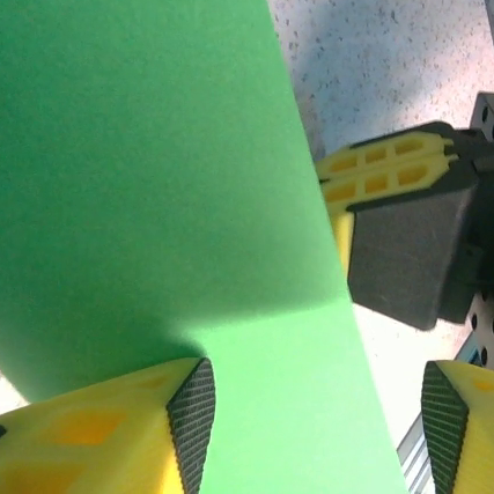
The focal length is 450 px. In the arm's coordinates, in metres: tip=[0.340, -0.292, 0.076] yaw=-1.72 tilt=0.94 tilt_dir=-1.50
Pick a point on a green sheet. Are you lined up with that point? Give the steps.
Green sheet: at (134, 216)
Spot straight below the gripper: (281, 363)
Error right in the image ≈ -0.022 m
Error up in the image ≈ 0.036 m
Image right, in the arm's axes = (cos(yaw), sin(yaw)) = (cos(-1.72), sin(-1.72)) = (-0.149, -0.989)
Image up, in the arm's axes = (-sin(yaw), cos(yaw)) = (0.989, -0.149)
Move = error right * image right + error up * image up = -0.022 * (-0.149, -0.989) + 0.036 * (0.989, -0.149) = (0.039, 0.016) m
New position = tip + move = (0.340, -0.292) + (0.039, 0.016) = (0.379, -0.276) m
Length of the move = sqrt(0.039^2 + 0.016^2) = 0.042 m
Lined up (within 0.02 m)? 0.042 >= 0.02, so no
